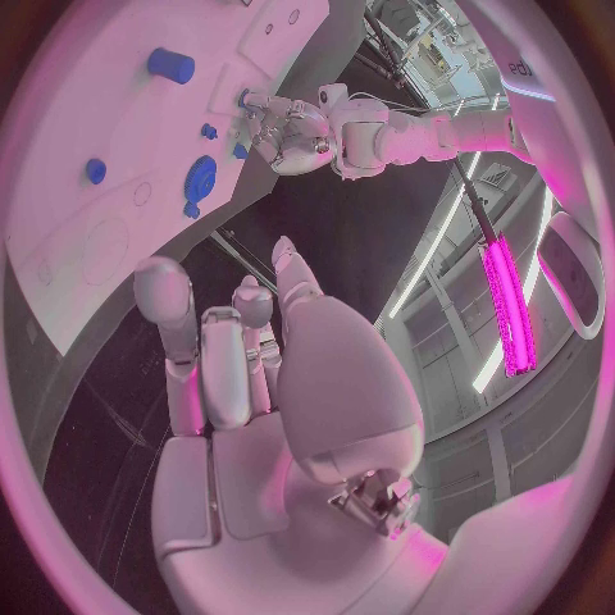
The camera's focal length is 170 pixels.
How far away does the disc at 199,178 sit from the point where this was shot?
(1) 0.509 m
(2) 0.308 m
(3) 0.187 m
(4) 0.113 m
3
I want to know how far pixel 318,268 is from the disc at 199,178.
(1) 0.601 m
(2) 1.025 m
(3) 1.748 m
2
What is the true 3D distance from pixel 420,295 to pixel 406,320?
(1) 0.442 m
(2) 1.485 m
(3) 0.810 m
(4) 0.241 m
1
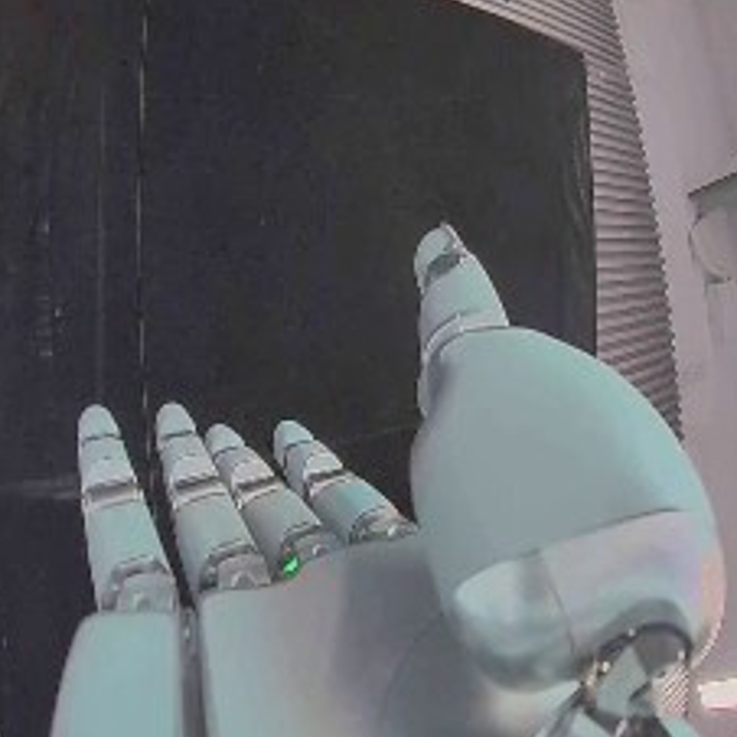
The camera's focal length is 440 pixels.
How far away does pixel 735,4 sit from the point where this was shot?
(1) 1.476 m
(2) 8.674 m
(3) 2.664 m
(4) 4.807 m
1
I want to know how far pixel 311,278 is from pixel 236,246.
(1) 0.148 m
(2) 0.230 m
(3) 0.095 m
1
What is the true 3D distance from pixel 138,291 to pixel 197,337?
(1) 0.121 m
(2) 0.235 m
1
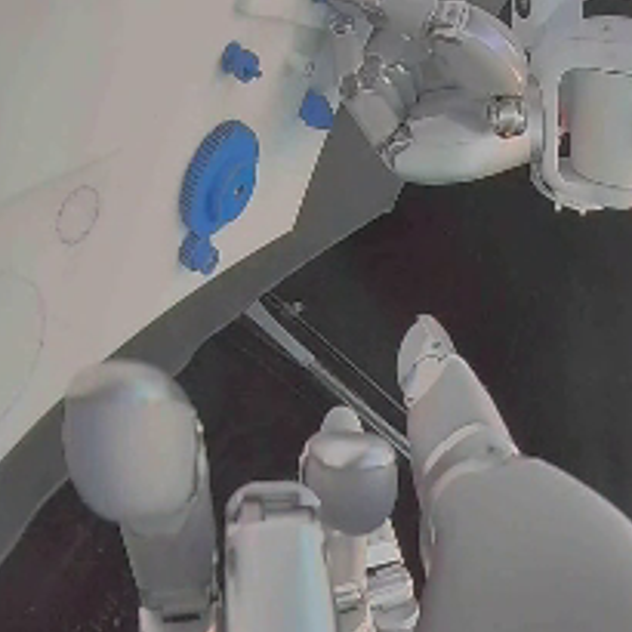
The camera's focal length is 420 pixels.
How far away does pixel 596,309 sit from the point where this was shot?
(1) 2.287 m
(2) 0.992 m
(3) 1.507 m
2
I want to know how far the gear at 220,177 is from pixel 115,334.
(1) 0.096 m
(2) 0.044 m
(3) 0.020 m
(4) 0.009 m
1
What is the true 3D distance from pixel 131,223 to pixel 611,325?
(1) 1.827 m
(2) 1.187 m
2
